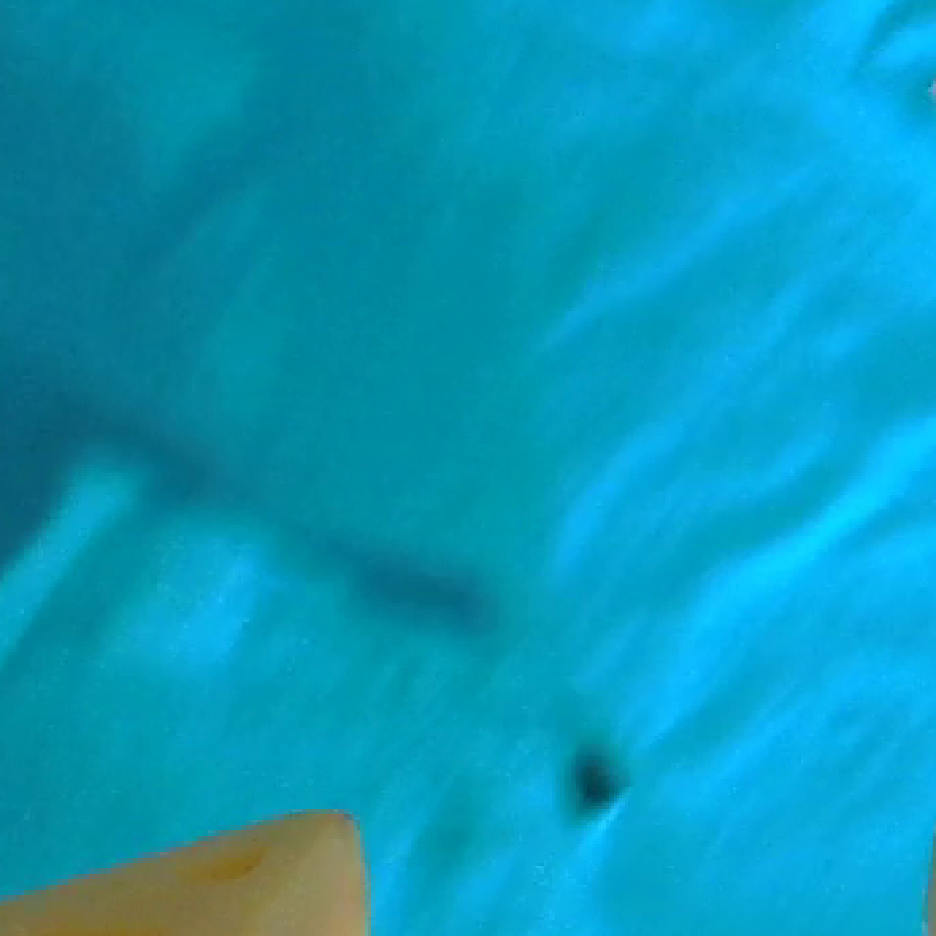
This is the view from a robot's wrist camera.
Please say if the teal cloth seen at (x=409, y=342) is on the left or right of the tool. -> left
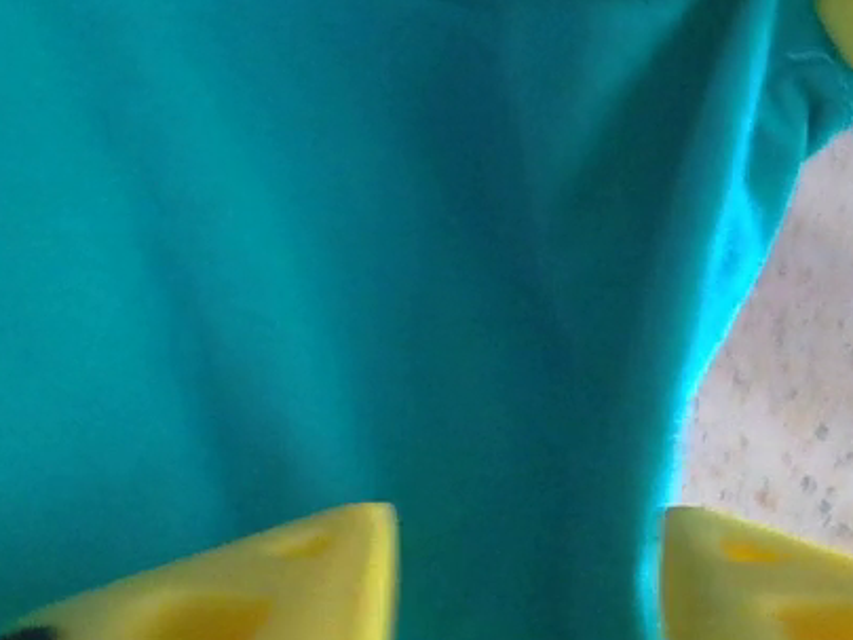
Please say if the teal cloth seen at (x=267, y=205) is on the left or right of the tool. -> left
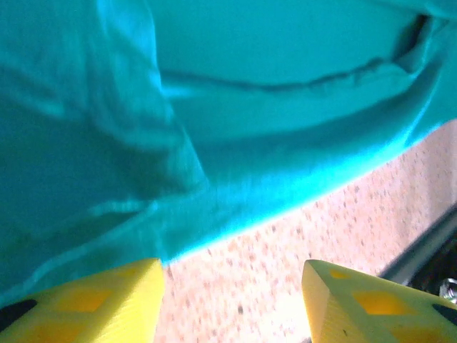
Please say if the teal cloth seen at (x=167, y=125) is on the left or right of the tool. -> left
